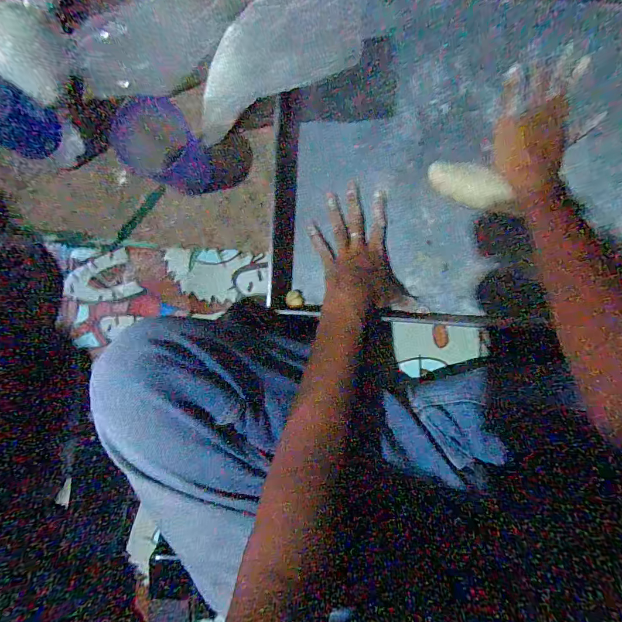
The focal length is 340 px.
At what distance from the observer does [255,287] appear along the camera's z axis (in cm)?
43.7

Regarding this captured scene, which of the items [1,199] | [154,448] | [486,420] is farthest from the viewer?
[1,199]

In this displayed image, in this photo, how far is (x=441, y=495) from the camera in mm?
322

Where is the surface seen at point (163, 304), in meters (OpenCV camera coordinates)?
(-0.190, -0.008, 0.433)

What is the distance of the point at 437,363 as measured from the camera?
0.43 metres

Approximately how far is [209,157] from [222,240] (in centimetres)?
10.6

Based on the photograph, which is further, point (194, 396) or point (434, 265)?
point (434, 265)

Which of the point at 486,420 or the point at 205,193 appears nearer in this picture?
the point at 486,420

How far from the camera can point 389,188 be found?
1.410 ft

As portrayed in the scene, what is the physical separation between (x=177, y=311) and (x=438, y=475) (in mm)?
351

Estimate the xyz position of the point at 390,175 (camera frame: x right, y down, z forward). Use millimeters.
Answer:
(101, -170, 427)

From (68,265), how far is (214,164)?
227mm

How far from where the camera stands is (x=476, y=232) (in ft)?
1.38

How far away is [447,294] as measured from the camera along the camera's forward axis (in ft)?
1.43

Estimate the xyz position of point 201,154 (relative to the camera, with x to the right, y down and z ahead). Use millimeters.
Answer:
(-140, -199, 429)

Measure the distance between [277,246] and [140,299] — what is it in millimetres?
192

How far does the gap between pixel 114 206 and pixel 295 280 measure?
0.843 feet

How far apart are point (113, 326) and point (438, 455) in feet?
1.35

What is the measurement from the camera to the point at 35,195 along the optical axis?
41.8 cm

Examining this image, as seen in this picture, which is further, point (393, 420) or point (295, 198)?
point (295, 198)

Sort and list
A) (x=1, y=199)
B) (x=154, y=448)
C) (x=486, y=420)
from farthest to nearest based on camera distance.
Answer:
1. (x=1, y=199)
2. (x=486, y=420)
3. (x=154, y=448)

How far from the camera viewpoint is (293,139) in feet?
1.39

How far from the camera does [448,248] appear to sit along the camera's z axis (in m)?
0.43
